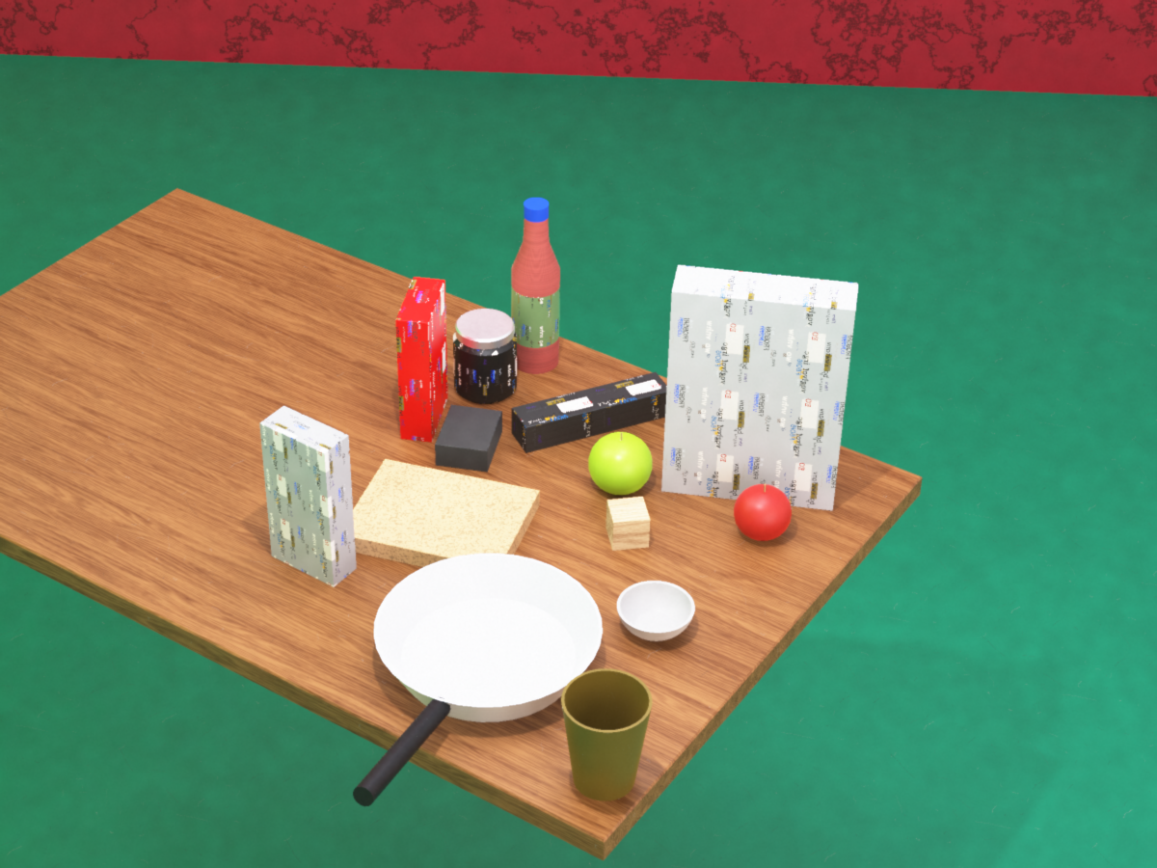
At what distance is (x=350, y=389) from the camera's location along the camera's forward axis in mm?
2643

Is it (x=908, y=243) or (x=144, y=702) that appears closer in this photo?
(x=144, y=702)

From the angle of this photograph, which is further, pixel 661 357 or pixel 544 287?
pixel 661 357

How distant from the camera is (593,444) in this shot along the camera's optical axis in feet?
8.403

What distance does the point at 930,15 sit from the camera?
496.3 cm

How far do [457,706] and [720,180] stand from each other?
2.734m

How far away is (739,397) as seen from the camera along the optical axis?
2.391 metres

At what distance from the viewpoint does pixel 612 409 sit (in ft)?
8.406

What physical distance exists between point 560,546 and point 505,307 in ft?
6.300

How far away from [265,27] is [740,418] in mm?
2969

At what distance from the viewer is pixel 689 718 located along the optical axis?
2.187 metres

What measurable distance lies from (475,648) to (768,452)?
0.424m

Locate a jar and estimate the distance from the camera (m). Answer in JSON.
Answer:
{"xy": [485, 356], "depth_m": 2.572}

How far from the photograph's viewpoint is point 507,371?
260.1 centimetres

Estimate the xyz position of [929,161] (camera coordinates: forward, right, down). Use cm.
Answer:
(479.1, 79.6, -61.7)

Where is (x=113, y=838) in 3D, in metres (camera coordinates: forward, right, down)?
(3.127, -0.687, 0.598)

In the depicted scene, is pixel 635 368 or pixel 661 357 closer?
pixel 635 368

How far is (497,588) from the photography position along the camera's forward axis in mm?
2326
